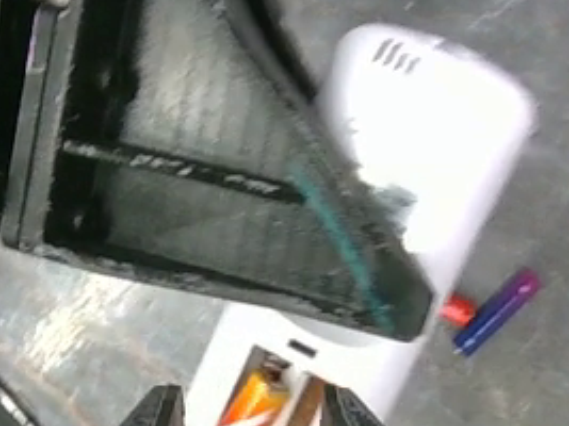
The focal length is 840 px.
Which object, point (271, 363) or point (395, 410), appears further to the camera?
point (395, 410)

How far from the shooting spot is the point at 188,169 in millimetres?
169

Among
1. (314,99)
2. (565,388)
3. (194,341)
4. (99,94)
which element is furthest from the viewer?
(194,341)

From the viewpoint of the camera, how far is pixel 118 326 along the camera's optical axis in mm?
380

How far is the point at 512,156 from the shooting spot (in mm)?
178

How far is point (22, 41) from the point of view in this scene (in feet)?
0.562

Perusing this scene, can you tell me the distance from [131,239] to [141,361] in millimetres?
210

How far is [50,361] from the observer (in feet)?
1.267

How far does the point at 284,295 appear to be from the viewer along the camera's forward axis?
171 millimetres

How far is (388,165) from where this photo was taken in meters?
0.174

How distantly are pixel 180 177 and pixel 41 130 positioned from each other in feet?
0.096

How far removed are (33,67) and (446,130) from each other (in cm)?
8.3

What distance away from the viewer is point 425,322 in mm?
169

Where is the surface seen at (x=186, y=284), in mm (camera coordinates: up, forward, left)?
(-15, 169, 20)

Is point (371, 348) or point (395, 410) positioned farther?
point (395, 410)

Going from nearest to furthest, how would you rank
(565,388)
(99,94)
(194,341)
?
(99,94), (565,388), (194,341)

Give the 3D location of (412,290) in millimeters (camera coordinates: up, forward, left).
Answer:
(-16, 168, -26)

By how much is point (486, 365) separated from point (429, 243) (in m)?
0.193

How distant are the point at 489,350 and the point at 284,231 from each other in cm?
20.4

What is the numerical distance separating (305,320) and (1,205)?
0.224 ft

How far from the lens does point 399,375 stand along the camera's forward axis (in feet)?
0.603

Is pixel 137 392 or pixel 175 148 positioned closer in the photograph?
pixel 175 148

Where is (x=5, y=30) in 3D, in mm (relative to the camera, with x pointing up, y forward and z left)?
(36, 167, 55)
